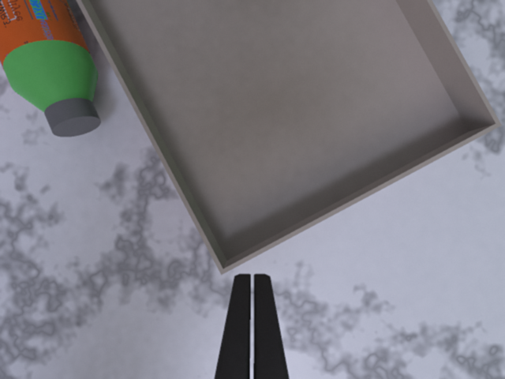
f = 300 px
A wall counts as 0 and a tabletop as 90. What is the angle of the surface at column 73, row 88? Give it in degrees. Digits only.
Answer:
34
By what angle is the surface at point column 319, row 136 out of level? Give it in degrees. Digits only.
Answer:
0
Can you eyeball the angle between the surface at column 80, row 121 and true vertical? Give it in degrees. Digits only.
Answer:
0
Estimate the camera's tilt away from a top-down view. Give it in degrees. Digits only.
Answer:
1
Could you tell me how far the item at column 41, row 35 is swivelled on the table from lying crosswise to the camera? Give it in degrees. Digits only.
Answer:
66
